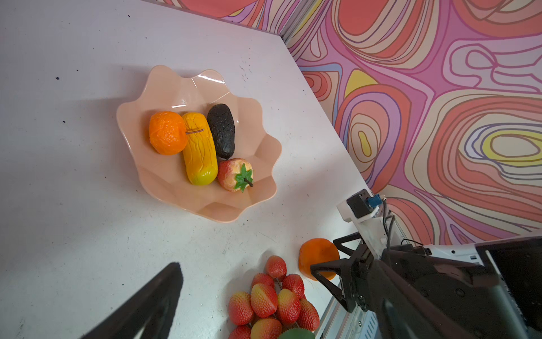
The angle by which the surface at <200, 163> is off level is 26°.
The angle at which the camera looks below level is 46°.
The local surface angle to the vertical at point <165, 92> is 43°.
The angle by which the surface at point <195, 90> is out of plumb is 44°.
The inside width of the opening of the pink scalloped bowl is 0.240 m.
